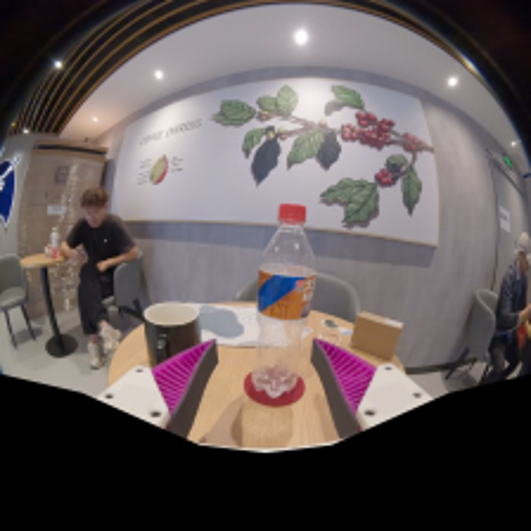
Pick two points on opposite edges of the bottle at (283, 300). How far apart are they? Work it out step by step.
Physical span ~ 5.2 cm
Endpoints: (260, 299), (309, 302)
Span in pixels = sqrt((309 - 260)**2 + (302 - 299)**2) = 49 px
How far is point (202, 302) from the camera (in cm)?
161.7
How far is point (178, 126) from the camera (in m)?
1.410
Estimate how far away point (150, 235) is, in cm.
167.0
